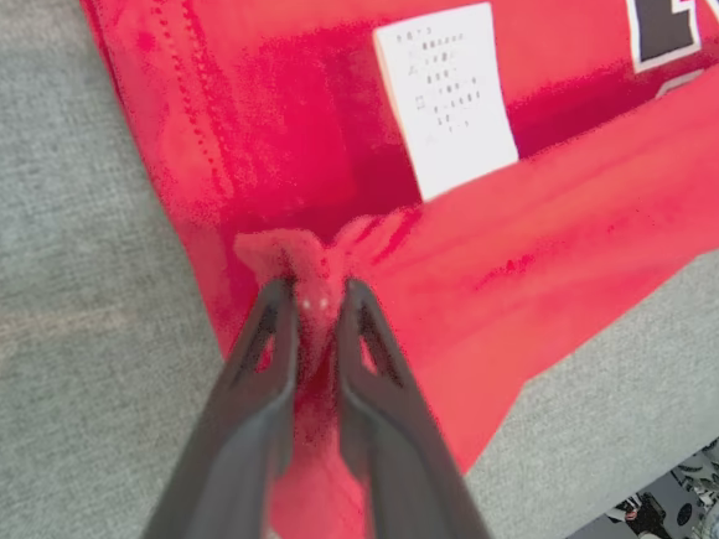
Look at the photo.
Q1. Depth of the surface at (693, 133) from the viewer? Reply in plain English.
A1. That's 19.7cm.

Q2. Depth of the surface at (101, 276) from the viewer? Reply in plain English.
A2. That's 12.4cm.

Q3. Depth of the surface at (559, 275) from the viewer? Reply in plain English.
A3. That's 18.2cm.

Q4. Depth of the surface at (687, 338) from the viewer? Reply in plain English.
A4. That's 24.8cm.

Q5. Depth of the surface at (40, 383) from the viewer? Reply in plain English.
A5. That's 12.3cm.

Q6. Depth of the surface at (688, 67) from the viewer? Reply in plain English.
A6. That's 19.9cm.

